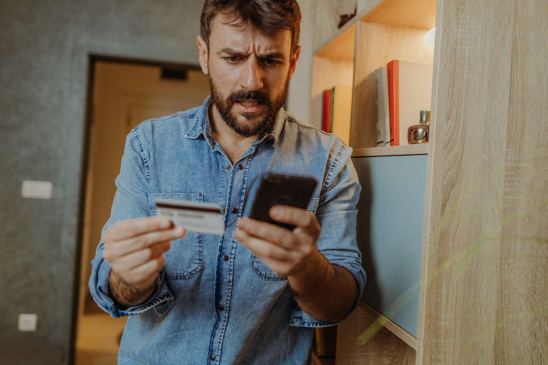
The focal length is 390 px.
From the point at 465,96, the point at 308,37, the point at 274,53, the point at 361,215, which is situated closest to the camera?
the point at 465,96

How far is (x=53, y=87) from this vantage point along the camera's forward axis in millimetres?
2329

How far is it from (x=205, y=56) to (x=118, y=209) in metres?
0.46

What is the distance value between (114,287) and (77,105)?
73.9 inches

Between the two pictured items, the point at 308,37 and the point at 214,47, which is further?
the point at 308,37

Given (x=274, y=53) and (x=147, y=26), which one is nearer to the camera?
(x=274, y=53)

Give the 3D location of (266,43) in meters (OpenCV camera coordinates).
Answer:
(-0.02, -0.33, 0.92)

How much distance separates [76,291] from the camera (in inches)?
95.4

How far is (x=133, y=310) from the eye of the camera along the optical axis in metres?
0.84

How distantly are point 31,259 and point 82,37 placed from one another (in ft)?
4.46

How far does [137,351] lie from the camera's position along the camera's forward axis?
0.94 meters

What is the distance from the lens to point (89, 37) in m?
2.34

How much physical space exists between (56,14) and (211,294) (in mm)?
2188

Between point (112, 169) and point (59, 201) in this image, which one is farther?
point (112, 169)

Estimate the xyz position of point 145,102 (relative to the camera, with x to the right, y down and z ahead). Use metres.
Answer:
(-1.32, -0.83, 4.02)

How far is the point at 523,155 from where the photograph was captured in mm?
770

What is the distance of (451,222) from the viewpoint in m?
0.77

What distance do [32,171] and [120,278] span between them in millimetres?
1926

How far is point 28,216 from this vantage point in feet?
7.65

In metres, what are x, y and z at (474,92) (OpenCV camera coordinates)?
(0.39, -0.17, 0.76)

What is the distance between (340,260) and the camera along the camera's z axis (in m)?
0.93

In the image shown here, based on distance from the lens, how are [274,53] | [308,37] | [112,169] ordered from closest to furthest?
[274,53] → [308,37] → [112,169]

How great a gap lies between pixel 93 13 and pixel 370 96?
1.95 meters
